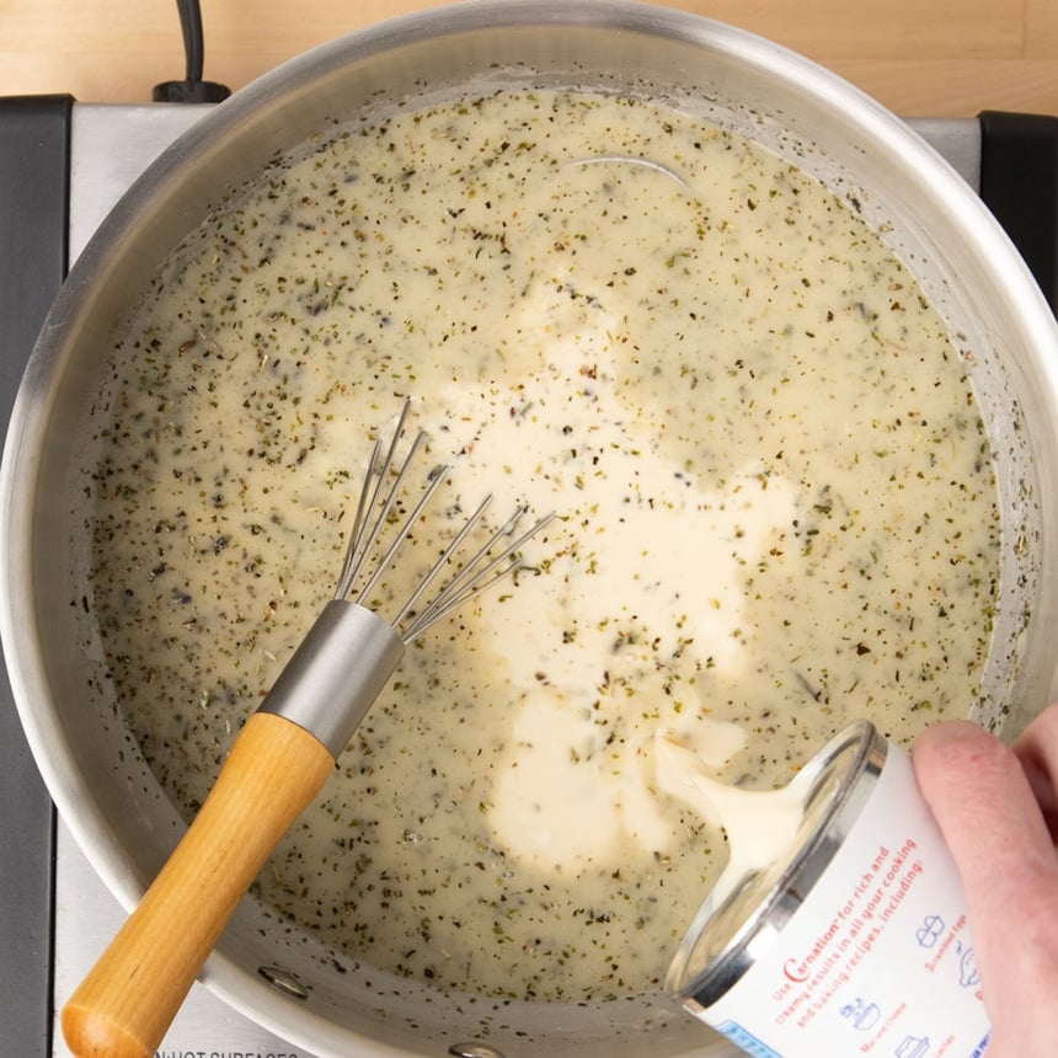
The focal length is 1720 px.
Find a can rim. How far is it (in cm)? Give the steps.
Position in the image: (778, 875)
Opposite edges: (684, 1005), (881, 735)
Size in pixels = sqrt((881 - 684)**2 + (1005 - 735)**2) = 334 px
True size ~ 7.3 cm
Distance from the camera = focal length * true size / size in pixels = 1720 * 7.3 / 334 = 37.6 cm
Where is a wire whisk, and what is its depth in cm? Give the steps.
Position in the image: (381, 521)
Opposite edges: (362, 489), (485, 589)
Size in pixels = sqrt((485 - 362)**2 + (589 - 489)**2) = 159 px
True size ~ 4.4 cm
Distance from the camera = focal length * true size / size in pixels = 1720 * 4.4 / 159 = 47.6 cm
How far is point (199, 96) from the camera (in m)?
0.485
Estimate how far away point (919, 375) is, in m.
0.488
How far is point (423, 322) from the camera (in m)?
0.481
